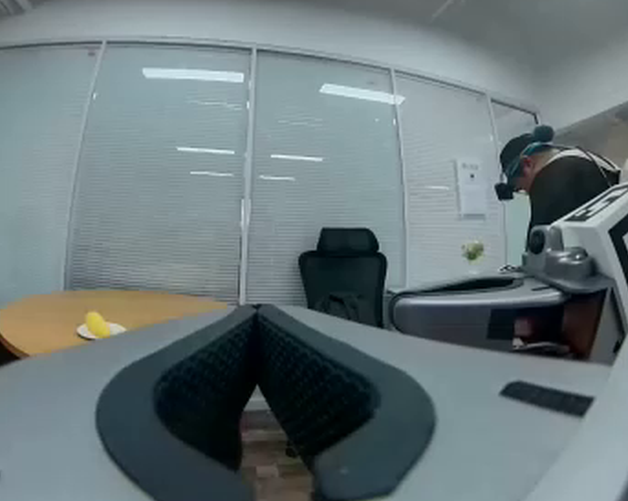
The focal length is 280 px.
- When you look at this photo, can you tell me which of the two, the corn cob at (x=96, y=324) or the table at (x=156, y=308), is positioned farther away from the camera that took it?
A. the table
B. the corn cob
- A
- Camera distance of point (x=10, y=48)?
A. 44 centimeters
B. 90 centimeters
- B
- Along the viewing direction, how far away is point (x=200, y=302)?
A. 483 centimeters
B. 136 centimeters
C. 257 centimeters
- B
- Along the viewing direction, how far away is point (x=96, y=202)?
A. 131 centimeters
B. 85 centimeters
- A
